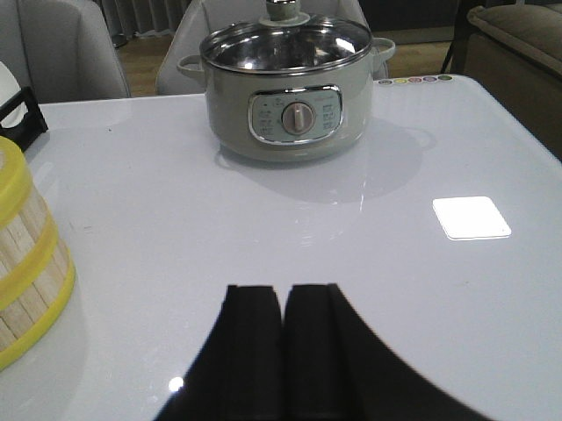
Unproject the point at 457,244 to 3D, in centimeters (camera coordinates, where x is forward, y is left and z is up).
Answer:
(46.2, -19.0, -4.7)

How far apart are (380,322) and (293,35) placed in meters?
0.391

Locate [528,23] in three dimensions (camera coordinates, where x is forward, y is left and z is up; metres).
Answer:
(1.301, -0.746, 0.529)

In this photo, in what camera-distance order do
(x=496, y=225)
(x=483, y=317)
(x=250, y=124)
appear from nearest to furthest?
(x=483, y=317) < (x=496, y=225) < (x=250, y=124)

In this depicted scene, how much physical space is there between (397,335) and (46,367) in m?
0.304

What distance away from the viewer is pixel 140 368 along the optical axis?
0.368 metres

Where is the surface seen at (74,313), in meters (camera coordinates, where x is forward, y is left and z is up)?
(0.422, 0.197, -0.110)

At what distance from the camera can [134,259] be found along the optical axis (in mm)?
475

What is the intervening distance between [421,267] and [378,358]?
0.374 m

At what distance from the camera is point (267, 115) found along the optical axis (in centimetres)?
53.9

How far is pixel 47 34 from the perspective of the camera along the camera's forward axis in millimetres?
911

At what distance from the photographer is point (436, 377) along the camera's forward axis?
344mm

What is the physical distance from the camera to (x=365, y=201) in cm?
53.1

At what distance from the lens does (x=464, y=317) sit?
15.23 inches

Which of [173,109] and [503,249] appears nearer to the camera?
[503,249]

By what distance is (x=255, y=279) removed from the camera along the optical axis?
430mm

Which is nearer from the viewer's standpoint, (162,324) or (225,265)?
(162,324)

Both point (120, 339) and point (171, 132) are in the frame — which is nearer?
point (120, 339)

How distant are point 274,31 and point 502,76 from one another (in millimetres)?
1095

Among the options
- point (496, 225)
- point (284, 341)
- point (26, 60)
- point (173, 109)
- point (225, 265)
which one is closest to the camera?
point (284, 341)

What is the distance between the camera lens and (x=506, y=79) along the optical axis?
1368 mm

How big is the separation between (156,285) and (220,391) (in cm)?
38.5

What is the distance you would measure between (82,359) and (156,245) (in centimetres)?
14.5
